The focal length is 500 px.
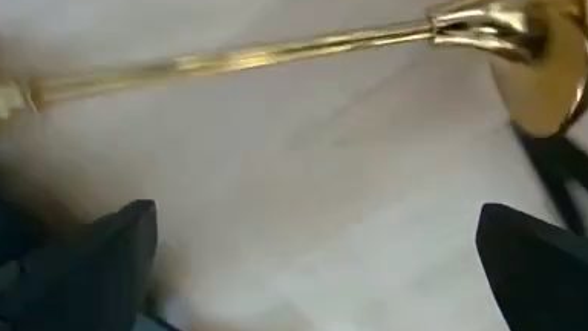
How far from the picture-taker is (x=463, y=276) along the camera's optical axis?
237 mm

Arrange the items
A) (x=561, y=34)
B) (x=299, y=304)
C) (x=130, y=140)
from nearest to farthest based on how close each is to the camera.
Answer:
(x=561, y=34) → (x=130, y=140) → (x=299, y=304)

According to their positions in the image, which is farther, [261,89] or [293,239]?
[293,239]

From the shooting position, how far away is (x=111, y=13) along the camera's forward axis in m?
0.154

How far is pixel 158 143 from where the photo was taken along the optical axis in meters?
0.181

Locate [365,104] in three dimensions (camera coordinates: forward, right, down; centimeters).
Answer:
(18.3, 2.6, -2.2)

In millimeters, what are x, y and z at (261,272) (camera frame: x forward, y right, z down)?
(221, -15, 47)

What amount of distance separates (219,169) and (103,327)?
0.111 metres

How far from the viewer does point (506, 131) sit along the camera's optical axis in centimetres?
19.6

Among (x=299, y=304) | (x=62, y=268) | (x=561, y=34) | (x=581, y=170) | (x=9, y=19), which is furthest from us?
(x=299, y=304)

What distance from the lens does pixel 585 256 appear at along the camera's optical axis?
8.1 centimetres

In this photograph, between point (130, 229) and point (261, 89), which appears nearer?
point (130, 229)

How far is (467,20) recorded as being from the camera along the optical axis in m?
0.139

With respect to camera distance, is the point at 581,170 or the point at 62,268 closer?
the point at 62,268

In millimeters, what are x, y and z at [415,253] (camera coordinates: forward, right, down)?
(226, 54, 39)

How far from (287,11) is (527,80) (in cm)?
7.5

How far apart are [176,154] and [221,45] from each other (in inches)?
1.81

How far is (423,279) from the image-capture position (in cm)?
23.5

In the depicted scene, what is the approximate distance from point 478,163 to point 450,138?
0.059 feet

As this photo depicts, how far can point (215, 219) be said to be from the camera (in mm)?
203

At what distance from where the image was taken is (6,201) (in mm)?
186

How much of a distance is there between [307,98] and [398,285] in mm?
107

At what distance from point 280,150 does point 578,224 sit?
0.453 ft
